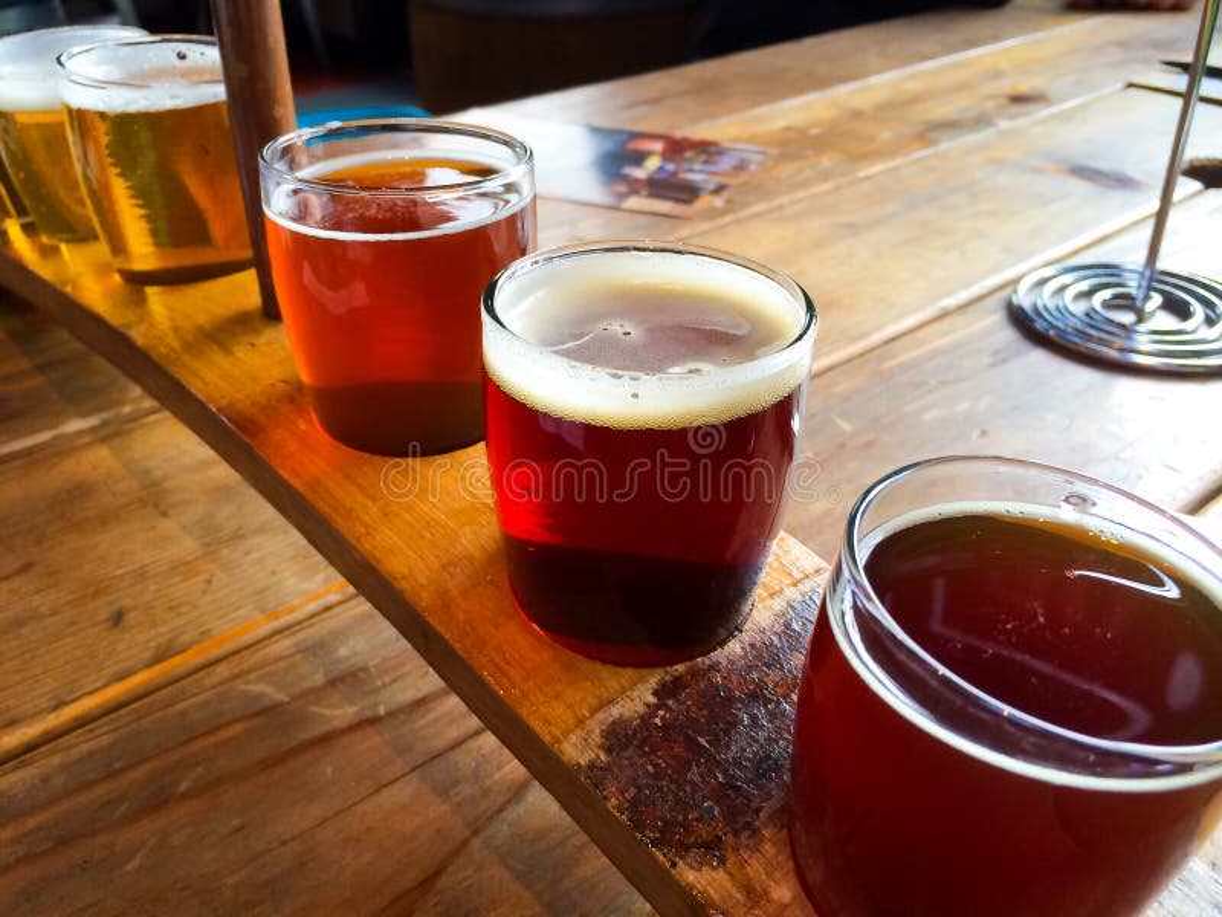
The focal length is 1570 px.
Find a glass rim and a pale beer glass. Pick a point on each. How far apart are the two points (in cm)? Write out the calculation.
Glass rim: at (653, 248), depth ≈ 34.8 cm
Pale beer glass: at (158, 155), depth ≈ 44.4 cm
Difference in the image plane ≈ 14.2 cm
Depth difference = 44.4 − 34.8 = 9.6 cm
Straight-line distance = √(difference in the image plane² + depth difference²) = √(14.2² + 9.6²) = 17.1 cm
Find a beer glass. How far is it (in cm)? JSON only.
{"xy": [642, 440], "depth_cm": 30.3}
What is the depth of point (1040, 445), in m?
0.44
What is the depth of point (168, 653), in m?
0.41
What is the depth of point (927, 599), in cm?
28.1
